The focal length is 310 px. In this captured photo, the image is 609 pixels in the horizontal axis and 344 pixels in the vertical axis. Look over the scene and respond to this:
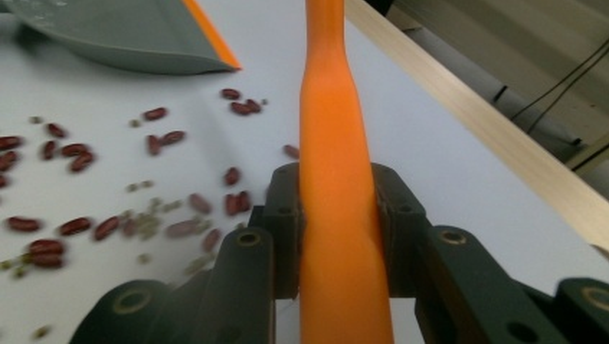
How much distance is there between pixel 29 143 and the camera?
7.58 inches

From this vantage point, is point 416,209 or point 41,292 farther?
point 41,292

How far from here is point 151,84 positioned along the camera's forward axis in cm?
24.6

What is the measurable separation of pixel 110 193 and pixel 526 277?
0.266m

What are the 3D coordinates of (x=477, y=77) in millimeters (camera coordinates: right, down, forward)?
(940, -517, 1687)

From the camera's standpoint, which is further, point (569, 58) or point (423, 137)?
point (569, 58)

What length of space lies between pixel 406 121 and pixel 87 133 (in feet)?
0.811

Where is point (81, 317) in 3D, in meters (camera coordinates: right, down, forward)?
(-0.102, 0.067, 0.143)

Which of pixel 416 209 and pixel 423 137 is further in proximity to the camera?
pixel 423 137

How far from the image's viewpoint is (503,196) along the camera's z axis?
0.245 meters

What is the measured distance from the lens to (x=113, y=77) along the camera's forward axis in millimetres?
242

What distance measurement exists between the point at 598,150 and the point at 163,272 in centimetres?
141.3

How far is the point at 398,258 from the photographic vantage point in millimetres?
77

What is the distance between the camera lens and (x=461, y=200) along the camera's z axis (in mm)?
234

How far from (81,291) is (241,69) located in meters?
0.203

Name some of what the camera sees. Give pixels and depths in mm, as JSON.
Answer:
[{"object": "orange brush handle", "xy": [334, 143], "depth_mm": 89}]

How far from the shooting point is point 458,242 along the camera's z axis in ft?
0.220

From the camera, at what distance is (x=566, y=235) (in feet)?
0.764
